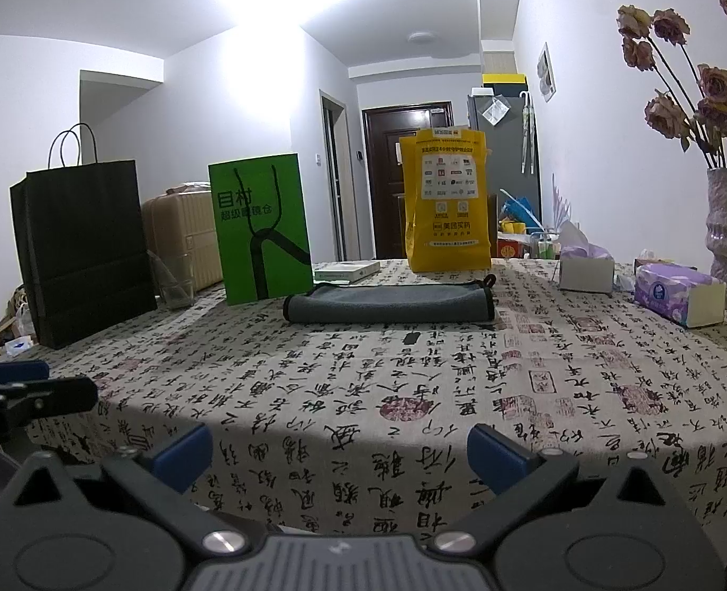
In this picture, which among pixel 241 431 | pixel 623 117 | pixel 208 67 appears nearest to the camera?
pixel 241 431

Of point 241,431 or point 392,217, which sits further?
point 392,217

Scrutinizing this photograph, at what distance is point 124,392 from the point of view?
0.368 meters

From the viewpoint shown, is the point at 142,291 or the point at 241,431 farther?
the point at 142,291

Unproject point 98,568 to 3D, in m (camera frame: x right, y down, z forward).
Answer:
(-0.039, 0.039, 0.037)

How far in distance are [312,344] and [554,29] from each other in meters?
2.267

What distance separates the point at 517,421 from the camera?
267 millimetres

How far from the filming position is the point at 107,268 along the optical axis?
633 mm

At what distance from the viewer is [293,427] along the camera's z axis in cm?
29.1

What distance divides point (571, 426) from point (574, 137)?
6.741 feet

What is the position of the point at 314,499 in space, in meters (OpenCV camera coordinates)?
(-0.039, 0.166, 0.289)

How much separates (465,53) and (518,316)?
15.494 feet

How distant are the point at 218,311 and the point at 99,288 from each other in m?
0.245

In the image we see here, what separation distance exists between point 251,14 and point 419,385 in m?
3.647

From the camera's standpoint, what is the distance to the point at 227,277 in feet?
2.297

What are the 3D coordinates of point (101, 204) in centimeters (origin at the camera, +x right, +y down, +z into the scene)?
(-48.8, -18.5, 60.9)

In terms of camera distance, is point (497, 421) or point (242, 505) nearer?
point (497, 421)

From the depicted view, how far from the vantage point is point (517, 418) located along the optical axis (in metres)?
0.273

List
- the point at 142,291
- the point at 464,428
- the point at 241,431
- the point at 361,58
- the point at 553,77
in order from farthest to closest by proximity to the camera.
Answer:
the point at 361,58 → the point at 553,77 → the point at 142,291 → the point at 241,431 → the point at 464,428

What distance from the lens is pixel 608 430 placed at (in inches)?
9.35

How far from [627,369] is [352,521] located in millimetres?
303

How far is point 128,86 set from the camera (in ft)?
9.607

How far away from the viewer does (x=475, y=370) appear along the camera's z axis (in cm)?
36.7
